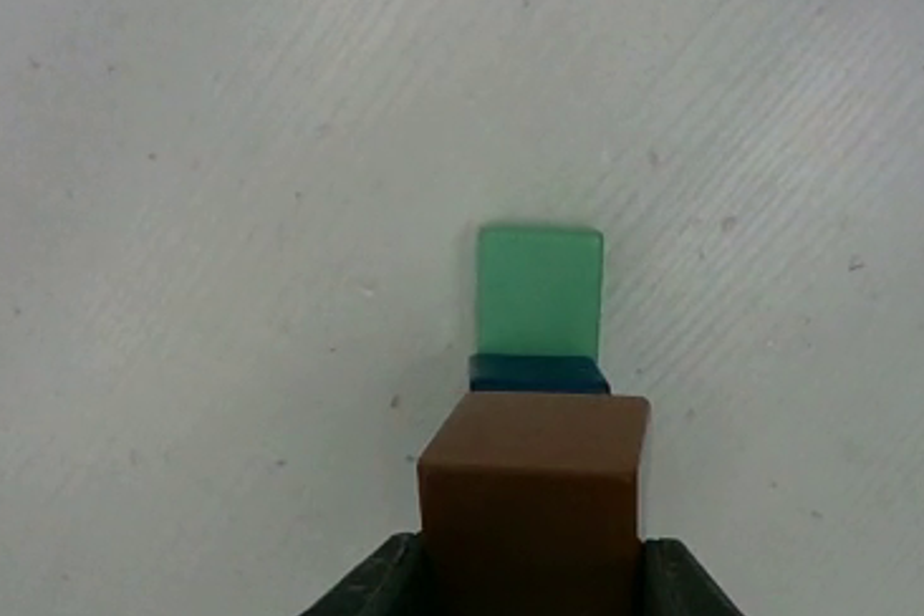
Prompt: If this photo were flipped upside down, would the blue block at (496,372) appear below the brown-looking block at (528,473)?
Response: yes

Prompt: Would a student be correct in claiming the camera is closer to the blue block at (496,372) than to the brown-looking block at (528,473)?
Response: no

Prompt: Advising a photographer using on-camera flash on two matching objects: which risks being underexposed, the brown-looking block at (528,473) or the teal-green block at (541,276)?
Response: the teal-green block

